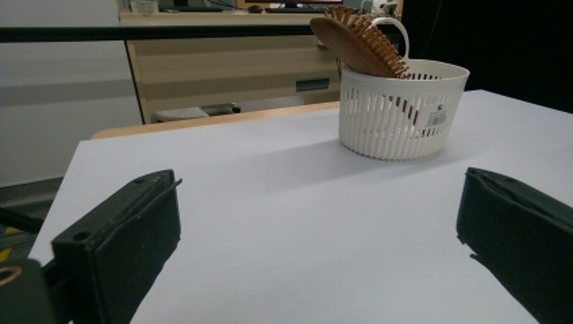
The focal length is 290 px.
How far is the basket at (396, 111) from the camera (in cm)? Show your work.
Actual span: about 14.2 cm
Opposite edges: (342, 74), (454, 113)
Apparent span = sqrt((454 - 342)^2 + (113 - 74)^2) = 119 px
Distance from the camera = focal length * actual span / apparent span = 290 * 14.2 / 119 = 34.6 cm
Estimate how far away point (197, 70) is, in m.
1.39
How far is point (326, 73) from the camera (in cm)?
166.6
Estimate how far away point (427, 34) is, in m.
1.38
